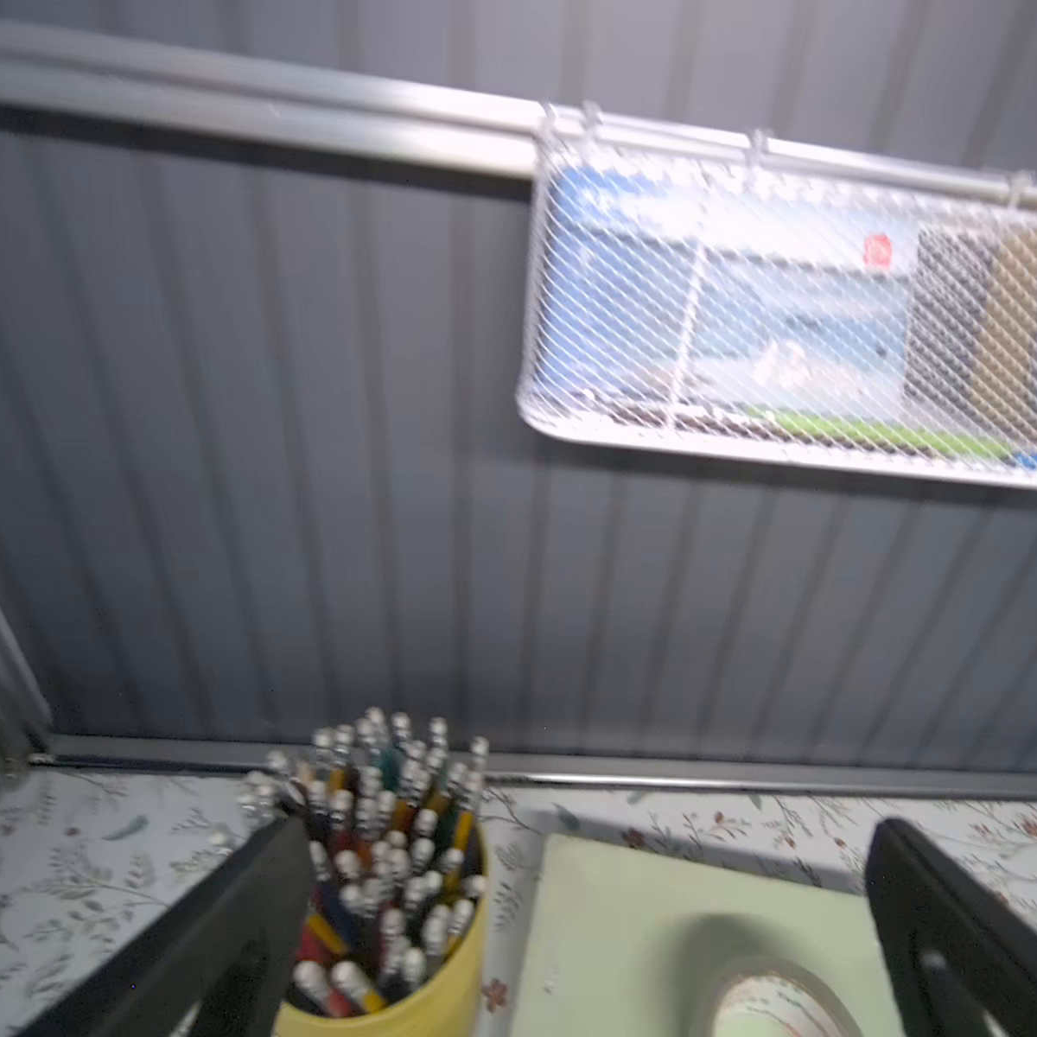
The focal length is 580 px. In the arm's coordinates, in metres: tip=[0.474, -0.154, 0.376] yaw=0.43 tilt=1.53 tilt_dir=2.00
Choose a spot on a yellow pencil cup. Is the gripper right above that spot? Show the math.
Yellow pencil cup: pixel (384, 906)
Where the gripper would land: below the image
Error right in the image ~ -0.063 m
Error up in the image ~ 0.085 m
Image right, in the arm's axes = (cos(yaw), sin(yaw)) = (cos(0.43), sin(0.43)) = (0.909, 0.417)
Image up, in the arm's axes = (-sin(yaw), cos(yaw)) = (-0.417, 0.909)
Move = error right * image right + error up * image up = -0.063 * (0.909, 0.417) + 0.085 * (-0.417, 0.909) = (-0.093, 0.051) m
Goal = tip + move = (0.474, -0.154) + (-0.093, 0.051) = (0.381, -0.103) m
Distance to move = sqrt((-0.093)**2 + 0.051**2) = 0.106 m
Lined up (within 0.02 m)? 0.106 >= 0.02, so no
